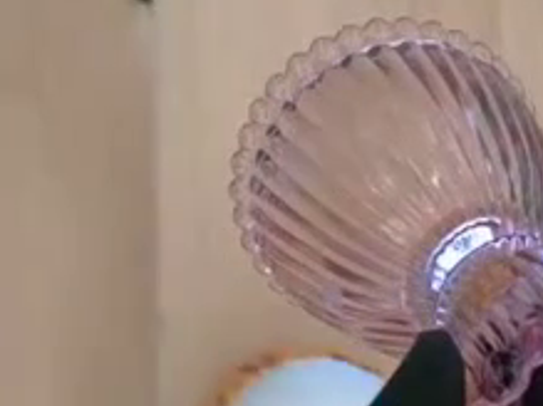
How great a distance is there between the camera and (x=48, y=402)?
372mm

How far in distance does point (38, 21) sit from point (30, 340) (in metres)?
0.149

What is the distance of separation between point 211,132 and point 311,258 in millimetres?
118

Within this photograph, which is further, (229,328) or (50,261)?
(50,261)

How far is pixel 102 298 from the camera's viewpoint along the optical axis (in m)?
0.385

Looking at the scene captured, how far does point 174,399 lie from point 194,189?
0.063m

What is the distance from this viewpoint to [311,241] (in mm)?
148

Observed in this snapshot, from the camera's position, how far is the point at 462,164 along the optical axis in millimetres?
135

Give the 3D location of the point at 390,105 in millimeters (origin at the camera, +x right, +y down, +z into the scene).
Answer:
(22, -18, 146)

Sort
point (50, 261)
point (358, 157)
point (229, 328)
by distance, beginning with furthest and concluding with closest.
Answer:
point (50, 261) > point (229, 328) > point (358, 157)

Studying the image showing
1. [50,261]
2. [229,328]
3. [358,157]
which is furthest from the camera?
[50,261]

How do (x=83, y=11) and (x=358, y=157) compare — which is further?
(x=83, y=11)

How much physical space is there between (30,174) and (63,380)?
0.094m

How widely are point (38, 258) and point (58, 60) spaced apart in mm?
94

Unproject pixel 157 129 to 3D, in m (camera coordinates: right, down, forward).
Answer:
(-0.033, -0.022, 0.256)

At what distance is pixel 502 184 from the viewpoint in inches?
5.18

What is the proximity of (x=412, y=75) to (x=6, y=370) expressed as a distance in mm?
281

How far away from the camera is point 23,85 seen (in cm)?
40.0

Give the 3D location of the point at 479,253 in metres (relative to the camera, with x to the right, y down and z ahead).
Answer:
(0.032, 0.008, 0.120)

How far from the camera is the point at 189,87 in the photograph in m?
0.260

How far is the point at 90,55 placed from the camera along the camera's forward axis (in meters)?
0.408

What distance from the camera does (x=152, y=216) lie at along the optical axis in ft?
0.824
